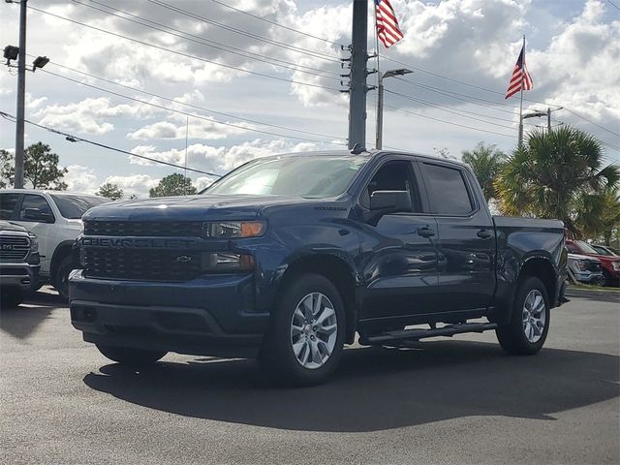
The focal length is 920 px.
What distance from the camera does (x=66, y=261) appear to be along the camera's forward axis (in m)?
14.0

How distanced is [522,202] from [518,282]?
1970 cm

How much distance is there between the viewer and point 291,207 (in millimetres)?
6973

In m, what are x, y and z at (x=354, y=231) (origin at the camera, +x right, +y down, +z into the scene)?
(0.36, -0.01, 7.43)

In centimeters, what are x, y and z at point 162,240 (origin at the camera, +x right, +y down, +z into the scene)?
(-108, 6, 669)

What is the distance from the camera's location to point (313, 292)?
274 inches

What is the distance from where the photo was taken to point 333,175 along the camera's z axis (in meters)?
7.90

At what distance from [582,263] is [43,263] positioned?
20307 mm

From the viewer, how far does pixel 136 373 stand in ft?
24.1

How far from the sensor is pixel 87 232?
7.29 meters

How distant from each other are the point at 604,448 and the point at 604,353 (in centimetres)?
502

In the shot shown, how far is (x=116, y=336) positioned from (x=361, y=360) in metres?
2.70

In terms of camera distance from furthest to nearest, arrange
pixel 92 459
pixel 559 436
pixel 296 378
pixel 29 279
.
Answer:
pixel 29 279 > pixel 296 378 > pixel 559 436 > pixel 92 459

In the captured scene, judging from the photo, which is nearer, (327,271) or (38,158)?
(327,271)

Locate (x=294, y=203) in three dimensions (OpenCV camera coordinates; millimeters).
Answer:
(-123, -220, 7039)

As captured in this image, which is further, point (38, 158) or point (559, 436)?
point (38, 158)

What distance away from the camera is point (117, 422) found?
5.48 meters

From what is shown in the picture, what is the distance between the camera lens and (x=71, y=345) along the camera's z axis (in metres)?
8.87

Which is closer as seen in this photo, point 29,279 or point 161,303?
point 161,303

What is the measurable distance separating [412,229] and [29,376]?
3.40 meters

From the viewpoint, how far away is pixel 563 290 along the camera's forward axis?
1032 centimetres

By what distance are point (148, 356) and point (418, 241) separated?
2547 mm

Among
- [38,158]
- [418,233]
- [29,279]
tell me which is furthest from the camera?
[38,158]
